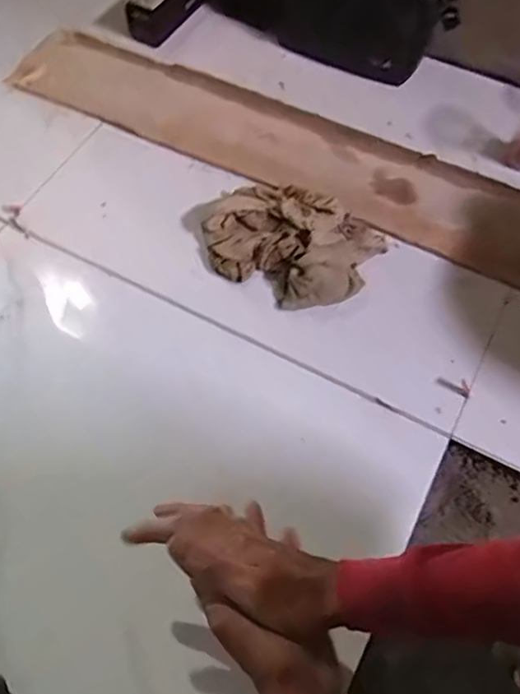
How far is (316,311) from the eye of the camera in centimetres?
67.9

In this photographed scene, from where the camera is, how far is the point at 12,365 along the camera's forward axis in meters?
0.644

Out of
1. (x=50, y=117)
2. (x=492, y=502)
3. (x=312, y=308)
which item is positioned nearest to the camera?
(x=492, y=502)

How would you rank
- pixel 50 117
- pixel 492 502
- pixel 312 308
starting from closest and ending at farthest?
1. pixel 492 502
2. pixel 312 308
3. pixel 50 117

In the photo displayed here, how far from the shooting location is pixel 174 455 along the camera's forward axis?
2.080ft

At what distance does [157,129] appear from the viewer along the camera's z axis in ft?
2.623

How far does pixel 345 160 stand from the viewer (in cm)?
78.9

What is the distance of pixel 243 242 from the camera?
0.701 m

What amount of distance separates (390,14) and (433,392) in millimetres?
539

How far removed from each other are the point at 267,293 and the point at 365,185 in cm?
21.6

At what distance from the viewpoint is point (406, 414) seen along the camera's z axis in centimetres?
61.8

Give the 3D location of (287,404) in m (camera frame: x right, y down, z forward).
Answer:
(0.031, 0.065, 0.642)

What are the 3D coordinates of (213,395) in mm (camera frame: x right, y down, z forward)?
(-54, 57, 655)

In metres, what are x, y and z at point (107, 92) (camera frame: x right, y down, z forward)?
(-0.223, -0.371, 0.831)

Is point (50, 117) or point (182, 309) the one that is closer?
point (182, 309)

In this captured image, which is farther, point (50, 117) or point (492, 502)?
point (50, 117)

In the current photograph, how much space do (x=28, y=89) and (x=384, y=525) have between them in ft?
2.581

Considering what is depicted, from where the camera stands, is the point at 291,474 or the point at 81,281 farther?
the point at 81,281

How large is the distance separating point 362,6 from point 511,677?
833 millimetres

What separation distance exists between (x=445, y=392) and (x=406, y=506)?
5.43 inches

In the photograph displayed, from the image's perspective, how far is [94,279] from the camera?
68.8cm

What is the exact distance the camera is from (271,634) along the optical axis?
1.189 ft

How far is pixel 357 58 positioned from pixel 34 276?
1.853 ft
